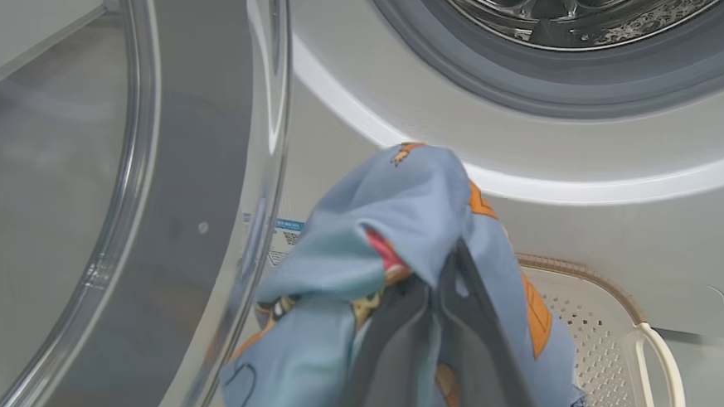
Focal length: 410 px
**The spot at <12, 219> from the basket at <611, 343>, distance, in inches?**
about 17.4 inches

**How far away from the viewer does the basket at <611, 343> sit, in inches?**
about 14.8 inches

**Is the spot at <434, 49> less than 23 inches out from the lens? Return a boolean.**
true

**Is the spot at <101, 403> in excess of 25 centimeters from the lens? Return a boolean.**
false

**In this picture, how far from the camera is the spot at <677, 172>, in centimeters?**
about 29.0 centimeters

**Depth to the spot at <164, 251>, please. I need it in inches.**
about 7.9 inches

